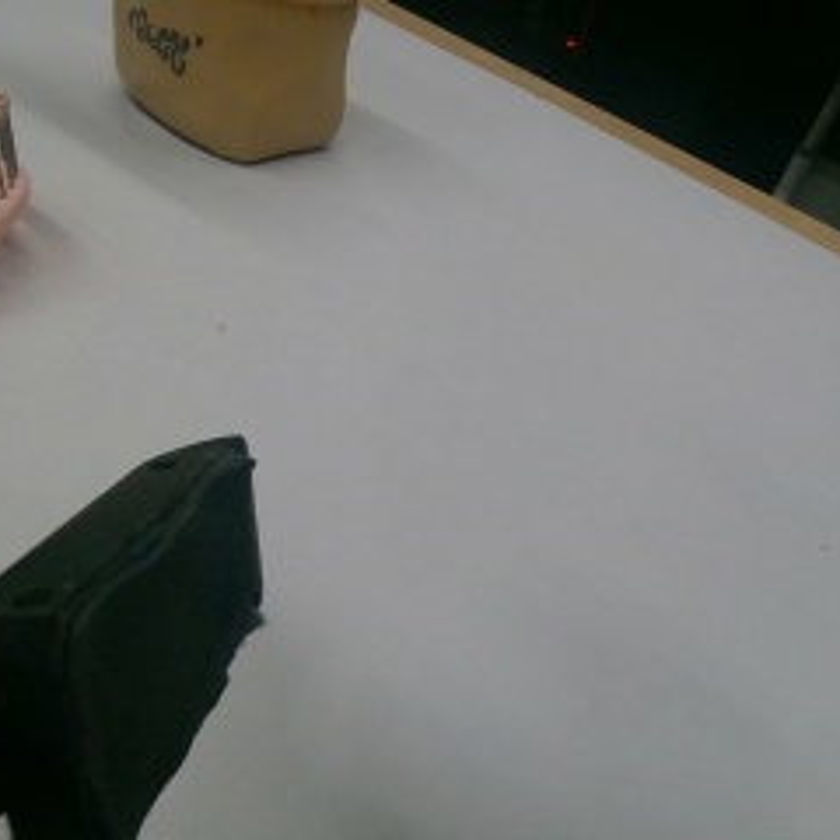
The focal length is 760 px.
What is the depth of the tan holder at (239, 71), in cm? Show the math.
Real span ≈ 7.9 cm
Edges: (124, 82), (344, 82)
Span in pixels = 344 − 124 = 220 px
Distance from the camera = focal length × real span / span in pixels = 760 × 7.9 / 220 = 27.3 cm
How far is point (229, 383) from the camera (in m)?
0.193
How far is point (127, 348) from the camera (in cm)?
19.1
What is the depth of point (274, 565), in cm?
15.8
